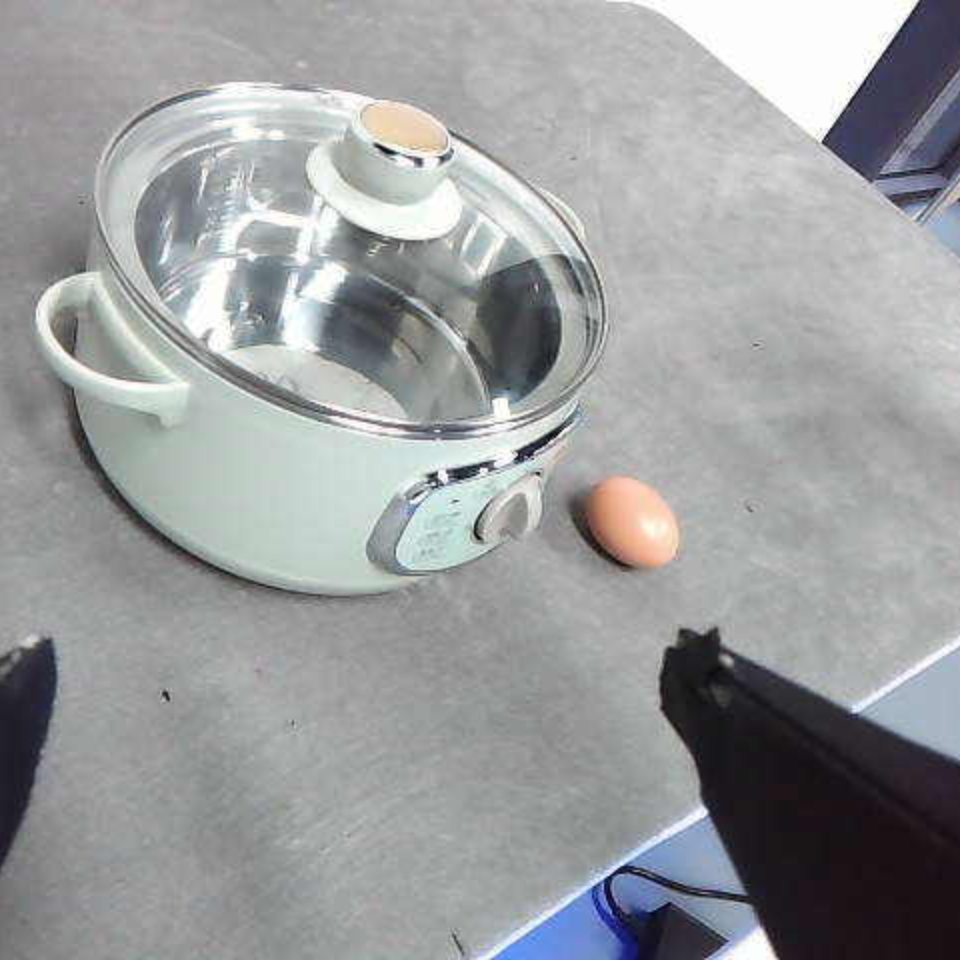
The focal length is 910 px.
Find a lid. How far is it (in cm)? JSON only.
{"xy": [325, 311], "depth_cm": 52.9}
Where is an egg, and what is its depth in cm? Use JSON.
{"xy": [633, 521], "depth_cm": 50.4}
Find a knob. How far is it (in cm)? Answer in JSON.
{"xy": [513, 515], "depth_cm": 40.3}
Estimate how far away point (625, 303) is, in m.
0.698
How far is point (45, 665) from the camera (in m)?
0.128
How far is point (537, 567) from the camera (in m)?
0.504
